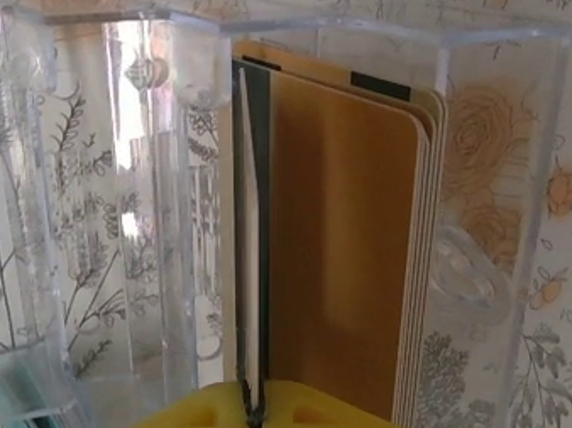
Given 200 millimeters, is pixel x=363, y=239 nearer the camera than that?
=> yep
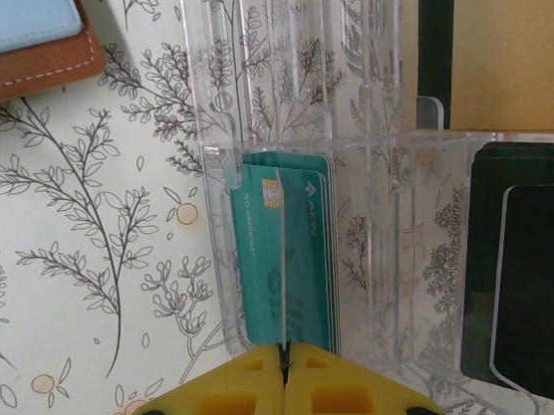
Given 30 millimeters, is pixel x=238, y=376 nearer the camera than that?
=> nope
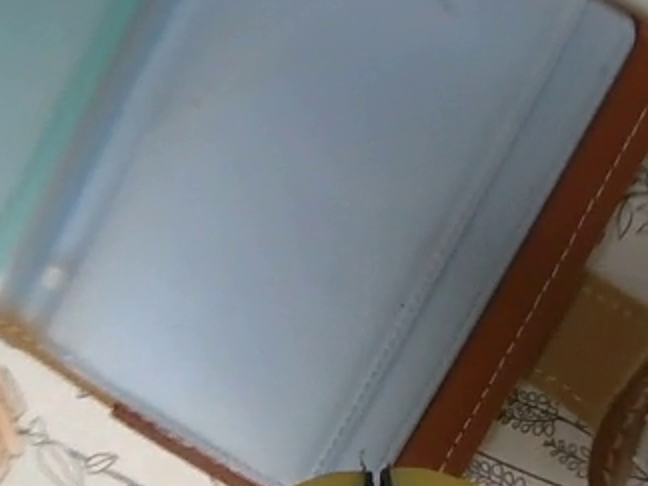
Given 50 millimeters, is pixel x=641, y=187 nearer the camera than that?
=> nope
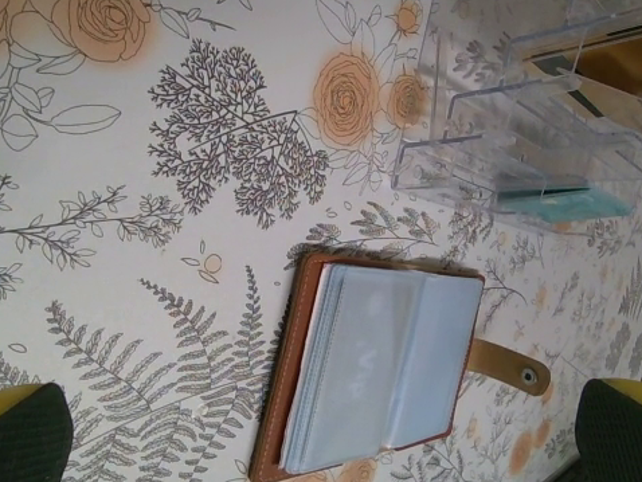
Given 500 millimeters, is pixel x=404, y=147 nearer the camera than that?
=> yep
